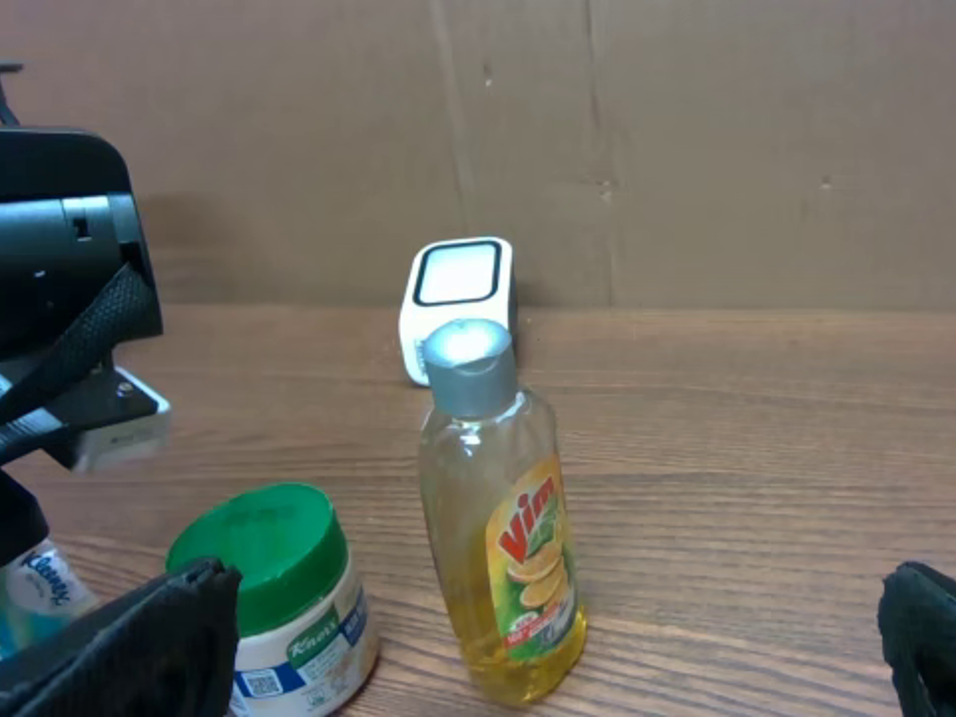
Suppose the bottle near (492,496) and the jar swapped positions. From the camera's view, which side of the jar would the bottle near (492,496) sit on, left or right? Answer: Left
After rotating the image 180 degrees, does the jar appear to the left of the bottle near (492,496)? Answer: No
